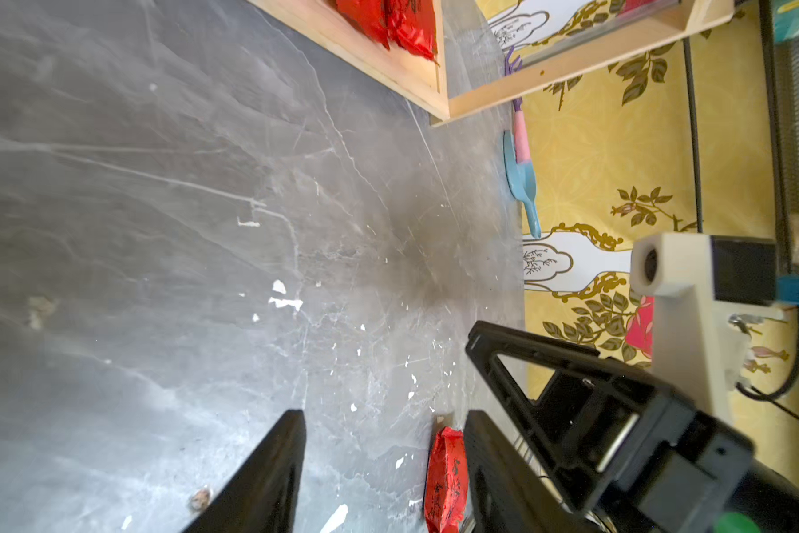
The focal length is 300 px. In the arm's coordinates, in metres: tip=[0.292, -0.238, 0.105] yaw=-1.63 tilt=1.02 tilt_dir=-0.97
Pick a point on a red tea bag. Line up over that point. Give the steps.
Red tea bag: pixel (370, 17)
Spot straight below the gripper: (229, 372)
Gap right in the picture: about 0.069 m
Gap up in the picture: about 0.214 m
Picture right, in the arm's axes = (cos(yaw), sin(yaw)) = (cos(-1.63), sin(-1.63)) = (-0.059, -0.998)
Picture up, in the arm's axes = (-sin(yaw), cos(yaw)) = (0.998, -0.059)
Move = gap right * picture right + gap up * picture up = 0.069 * (-0.059, -0.998) + 0.214 * (0.998, -0.059) = (0.210, -0.081) m
Target = tip + move = (0.292, -0.238) + (0.210, -0.081) = (0.502, -0.319) m
Length of the move = sqrt(0.210^2 + (-0.081)^2) = 0.225 m
Already lined up (within 0.02 m)? 0.225 >= 0.02, so no
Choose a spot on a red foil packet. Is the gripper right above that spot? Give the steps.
Red foil packet: pixel (411, 21)
Spot straight below the gripper: (229, 372)
Gap right in the picture: about 0.104 m
Gap up in the picture: about 0.230 m
Picture right, in the arm's axes = (cos(yaw), sin(yaw)) = (cos(-1.63), sin(-1.63)) = (-0.059, -0.998)
Picture up, in the arm's axes = (-sin(yaw), cos(yaw)) = (0.998, -0.059)
Move = gap right * picture right + gap up * picture up = 0.104 * (-0.059, -0.998) + 0.230 * (0.998, -0.059) = (0.223, -0.117) m
Target = tip + move = (0.292, -0.238) + (0.223, -0.117) = (0.515, -0.355) m
Length of the move = sqrt(0.223^2 + (-0.117)^2) = 0.252 m
Lined up (within 0.02 m)? 0.252 >= 0.02, so no
